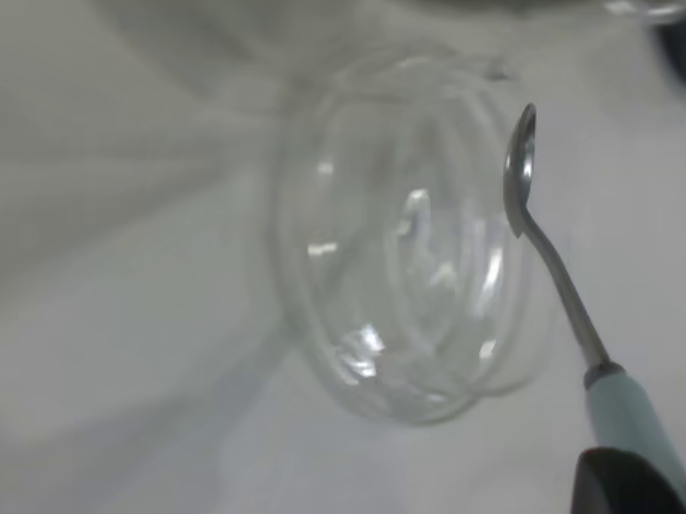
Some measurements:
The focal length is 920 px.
I want to know how far the point at column 596, row 135 is from the camera.
Relative to the camera, the point at column 596, row 135 sits at a depth of 32.1 cm.
What depth does the camera see the point at column 525, row 164 at?
In this image, the depth of the point at column 525, row 164 is roughly 28.4 cm.
distance the point at column 265, row 490 and the point at column 596, row 135
Taking depth into account, the point at column 265, row 490 and the point at column 596, row 135 are 18.4 cm apart.
distance from camera to the point at column 0, row 117?
The distance between the camera and the point at column 0, row 117 comes out to 15.8 cm.
Guess how far the point at column 265, row 490 is from the lens.
Relative to the camera, the point at column 265, row 490 sits at a depth of 20.0 cm.
Relative to the point at column 209, row 206, how far back does the point at column 514, row 173 sit?
The point at column 514, row 173 sits deeper in the scene than the point at column 209, row 206, by 8.9 cm.
the depth at the point at column 444, row 375?
The range from the camera to the point at column 444, row 375 is 25.1 cm.
